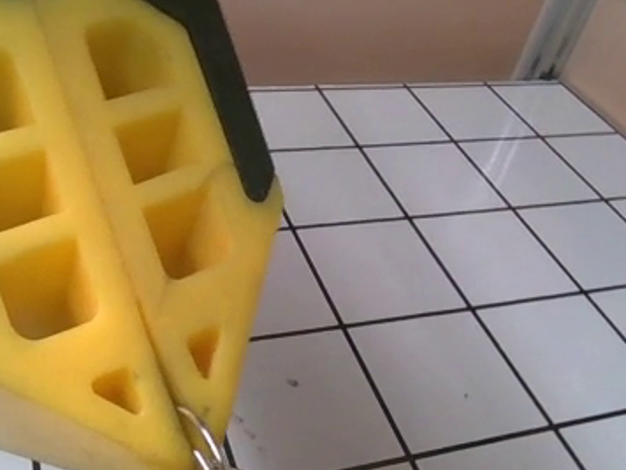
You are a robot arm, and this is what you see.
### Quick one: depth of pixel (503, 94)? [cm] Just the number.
77.4

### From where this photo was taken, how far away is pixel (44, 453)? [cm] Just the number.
8.7

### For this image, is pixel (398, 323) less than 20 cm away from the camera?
No.

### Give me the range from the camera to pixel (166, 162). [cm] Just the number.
9.5

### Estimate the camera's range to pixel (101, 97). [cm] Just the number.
8.4

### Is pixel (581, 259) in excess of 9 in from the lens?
Yes.

